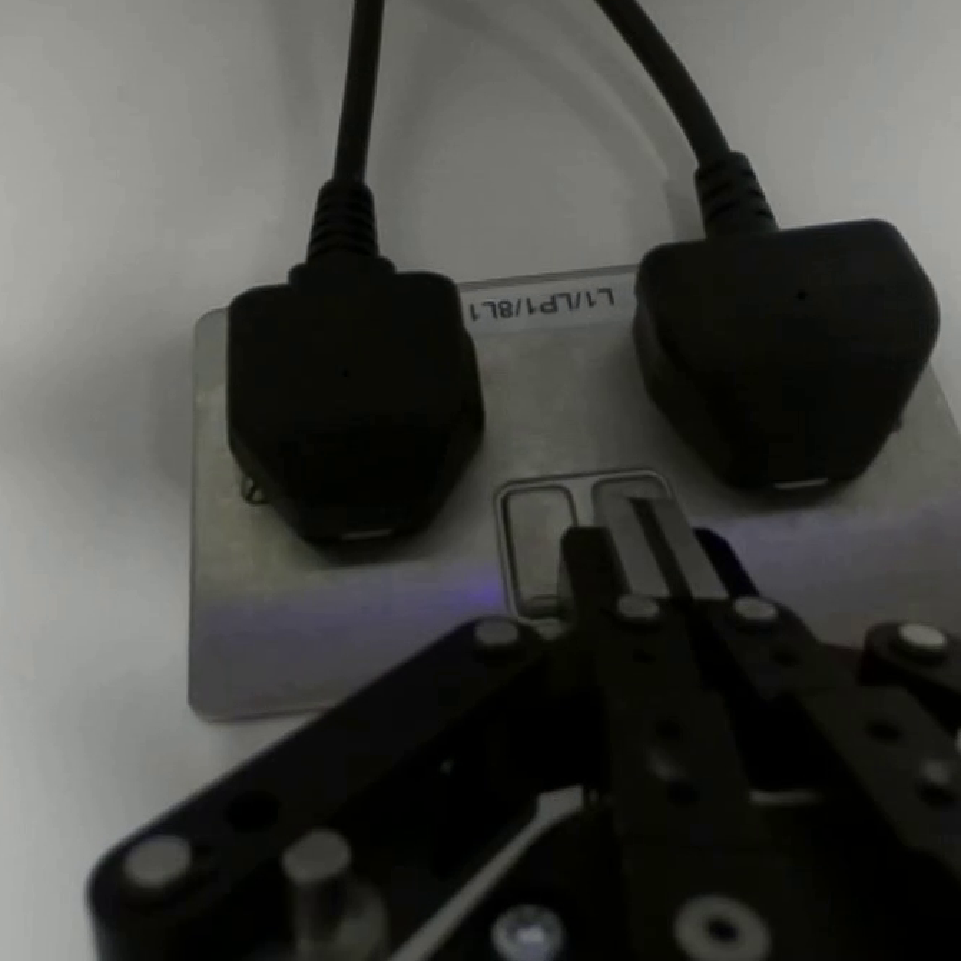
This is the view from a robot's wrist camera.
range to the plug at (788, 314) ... 0.171 metres
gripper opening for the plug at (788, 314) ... 0.050 metres
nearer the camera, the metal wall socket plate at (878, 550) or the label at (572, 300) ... the metal wall socket plate
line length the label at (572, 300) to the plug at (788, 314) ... 0.049 metres
